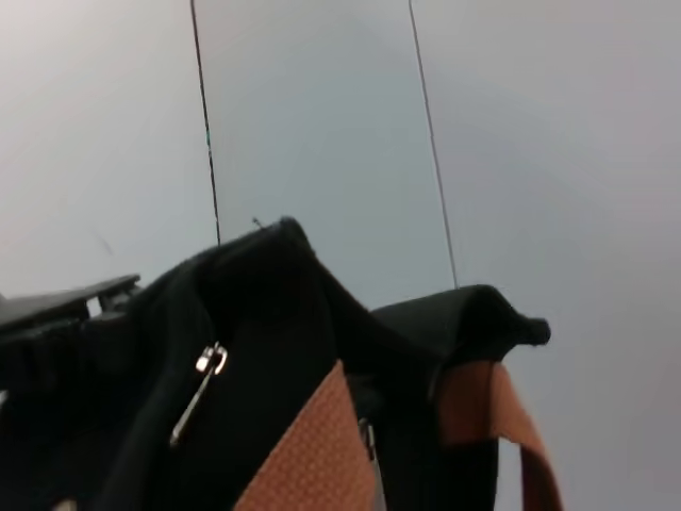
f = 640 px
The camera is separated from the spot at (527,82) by 60cm.
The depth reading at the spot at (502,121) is 61cm.
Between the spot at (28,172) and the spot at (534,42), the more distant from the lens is the spot at (28,172).
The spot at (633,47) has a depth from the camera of 54cm.
